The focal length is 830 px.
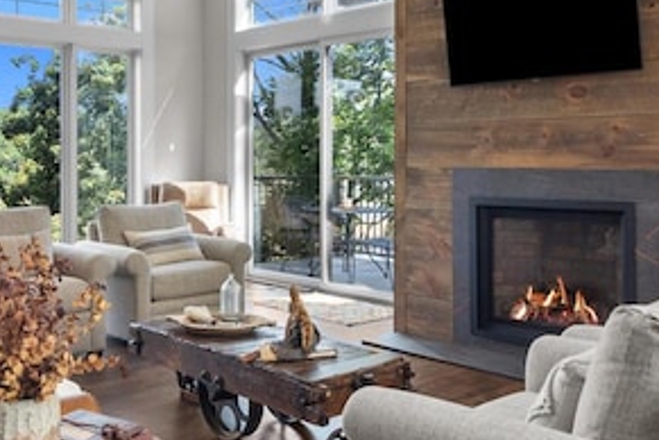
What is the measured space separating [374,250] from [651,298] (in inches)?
109

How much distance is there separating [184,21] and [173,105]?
84 cm

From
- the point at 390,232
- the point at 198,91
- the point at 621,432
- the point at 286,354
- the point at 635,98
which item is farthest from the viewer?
the point at 198,91

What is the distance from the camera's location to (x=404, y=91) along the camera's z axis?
5.52 metres

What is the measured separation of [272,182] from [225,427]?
428 centimetres

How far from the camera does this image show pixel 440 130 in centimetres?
534

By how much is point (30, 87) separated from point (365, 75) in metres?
2.88

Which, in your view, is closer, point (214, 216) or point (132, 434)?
point (132, 434)

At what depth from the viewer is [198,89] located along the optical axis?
813 cm

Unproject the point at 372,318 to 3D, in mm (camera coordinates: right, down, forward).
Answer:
(303, 720, 6202)

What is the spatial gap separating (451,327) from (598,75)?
1.77m

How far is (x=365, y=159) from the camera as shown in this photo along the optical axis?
687cm

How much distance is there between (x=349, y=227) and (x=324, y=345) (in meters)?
3.61

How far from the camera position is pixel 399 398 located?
2.03 m

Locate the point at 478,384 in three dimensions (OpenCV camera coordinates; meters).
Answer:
(0.77, 0.86, 4.50)

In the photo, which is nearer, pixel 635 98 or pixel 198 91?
pixel 635 98

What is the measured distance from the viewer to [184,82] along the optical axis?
8014mm

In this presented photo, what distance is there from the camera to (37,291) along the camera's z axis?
1.58 m

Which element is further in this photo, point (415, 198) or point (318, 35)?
point (318, 35)

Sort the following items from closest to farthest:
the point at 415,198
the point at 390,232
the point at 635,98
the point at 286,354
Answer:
the point at 286,354, the point at 635,98, the point at 415,198, the point at 390,232

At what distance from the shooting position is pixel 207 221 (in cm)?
744

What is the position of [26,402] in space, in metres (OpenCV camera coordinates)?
(-0.57, 0.34, 1.54)

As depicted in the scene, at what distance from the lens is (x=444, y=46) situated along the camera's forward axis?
17.3ft
